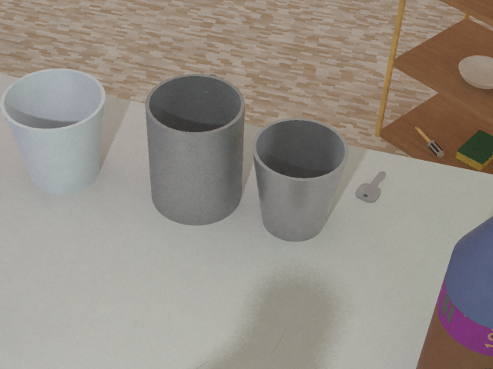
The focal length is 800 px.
Checking: how far is the mug at <196, 160> from the key at <370, 189>?
About 173 mm apart.
Checking: how far is the cup at <298, 157> from the surface at <298, 173>?
About 15 mm apart.
Checking: how far is the surface at <145, 150> from the surface at <433, 339>?
About 340 mm apart.
Checking: how far is the surface at <427, 309> from the surface at <326, 322>?
About 80 mm apart.
Checking: how far is the surface at <322, 134> from the surface at <330, 245>?
About 91 mm apart.
